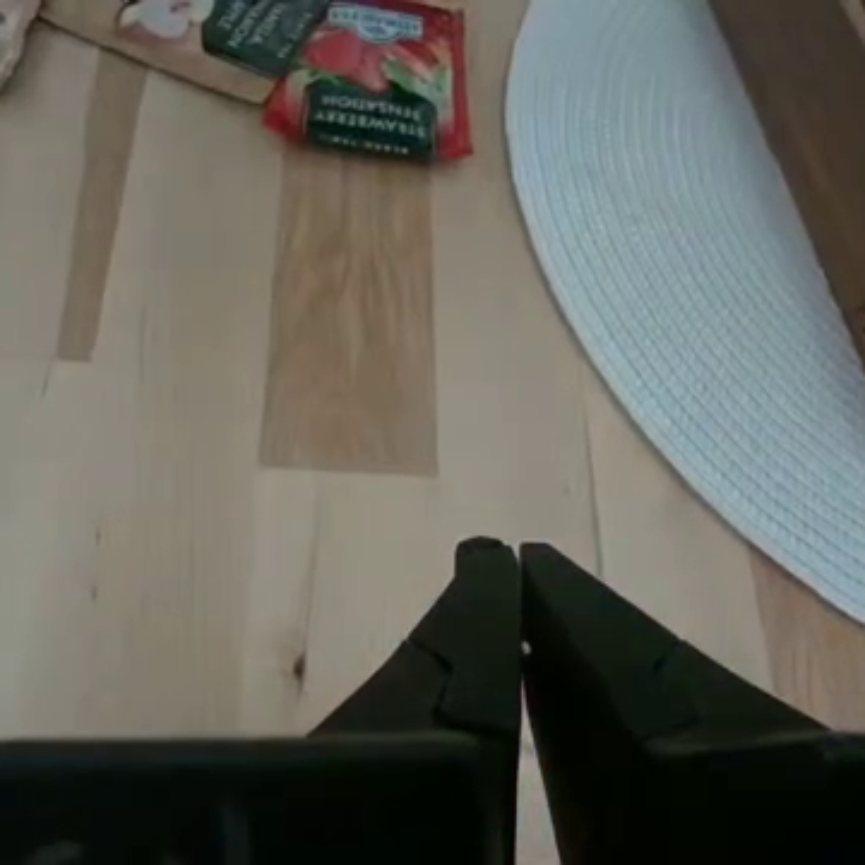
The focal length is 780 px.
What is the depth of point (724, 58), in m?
0.31
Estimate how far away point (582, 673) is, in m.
0.07
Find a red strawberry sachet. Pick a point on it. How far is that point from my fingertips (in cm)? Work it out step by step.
Where the fingertips would meet: pixel (518, 569), depth ≈ 10.9 cm
Red strawberry sachet: pixel (368, 97), depth ≈ 24.6 cm
Ahead = object depth − fingertip depth = 24.6 − 10.9 = 13.7 cm
Right of the fingertips ≈ -3.4 cm
Down from the fingertips ≈ -12.6 cm
Total distance = √(ahead² + right² + down²) = √(13.7² + (-3.4)² + (-12.6)²) = 18.9 cm
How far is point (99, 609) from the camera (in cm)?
17.4
